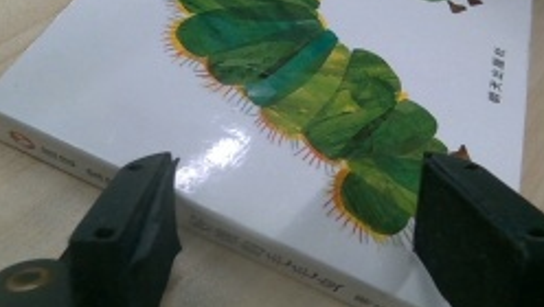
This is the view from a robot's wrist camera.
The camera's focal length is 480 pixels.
Pixel (525, 80) is how far from pixel (488, 257)?
(1) 100 mm (2) 46 mm (3) 474 mm (4) 218 mm
Answer: 1
does pixel (525, 80) sit closer to the lens than pixel (488, 257) does
(1) No (2) Yes
Answer: 1
Say the depth of pixel (178, 281).
(1) 71 mm (2) 109 mm (3) 168 mm
Answer: 2
the depth at pixel (268, 288)?
(1) 114 mm (2) 57 mm (3) 29 mm
Answer: 1
Straight-line distance, pixel (99, 49) to pixel (268, 288)?
(1) 148 mm (2) 68 mm (3) 325 mm (4) 713 mm
Answer: 2
Give the depth of pixel (121, 126) relative to the camera.
(1) 140 mm (2) 44 mm (3) 95 mm (4) 64 mm
Answer: 3
